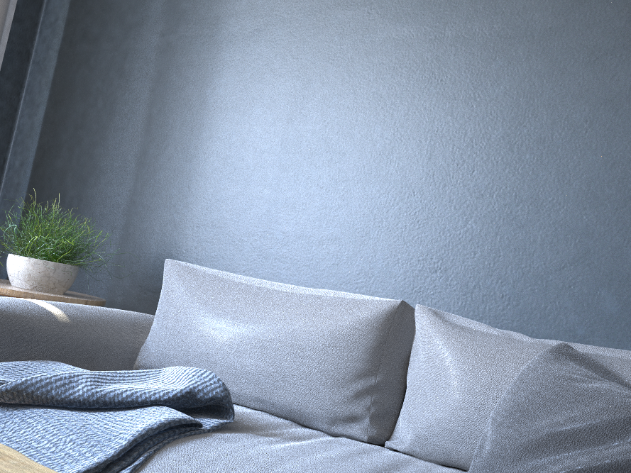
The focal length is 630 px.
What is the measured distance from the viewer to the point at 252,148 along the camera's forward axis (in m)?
2.37

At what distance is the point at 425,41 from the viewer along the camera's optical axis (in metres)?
2.10

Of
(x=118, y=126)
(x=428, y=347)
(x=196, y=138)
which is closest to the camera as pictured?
(x=428, y=347)

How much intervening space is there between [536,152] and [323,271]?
0.78 metres

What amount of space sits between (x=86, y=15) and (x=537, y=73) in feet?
6.98

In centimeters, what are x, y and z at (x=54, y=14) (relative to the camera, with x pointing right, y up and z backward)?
(-128, 109, -311)

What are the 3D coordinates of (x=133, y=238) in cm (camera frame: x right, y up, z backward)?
(-75, -1, -259)

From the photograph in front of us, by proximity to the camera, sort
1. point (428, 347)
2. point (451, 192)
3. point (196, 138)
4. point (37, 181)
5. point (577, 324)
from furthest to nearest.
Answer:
point (37, 181) → point (196, 138) → point (451, 192) → point (577, 324) → point (428, 347)

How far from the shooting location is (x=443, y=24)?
82.0 inches

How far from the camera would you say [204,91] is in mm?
2545

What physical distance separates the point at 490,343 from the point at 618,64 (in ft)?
3.03

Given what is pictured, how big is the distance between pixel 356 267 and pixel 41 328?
96 cm

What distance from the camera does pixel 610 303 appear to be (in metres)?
1.69

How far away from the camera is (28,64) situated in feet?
10.3

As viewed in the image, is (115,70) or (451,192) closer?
(451,192)

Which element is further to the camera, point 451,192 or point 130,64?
point 130,64

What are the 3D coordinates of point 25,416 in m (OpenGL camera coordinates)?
(-0.62, -0.39, -1.35)

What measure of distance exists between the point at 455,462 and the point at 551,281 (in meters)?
0.62

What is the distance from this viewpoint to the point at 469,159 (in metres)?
1.95

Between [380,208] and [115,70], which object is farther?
[115,70]

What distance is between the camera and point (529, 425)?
1162mm

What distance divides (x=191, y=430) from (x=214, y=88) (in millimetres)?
1547

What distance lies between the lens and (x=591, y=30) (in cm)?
185
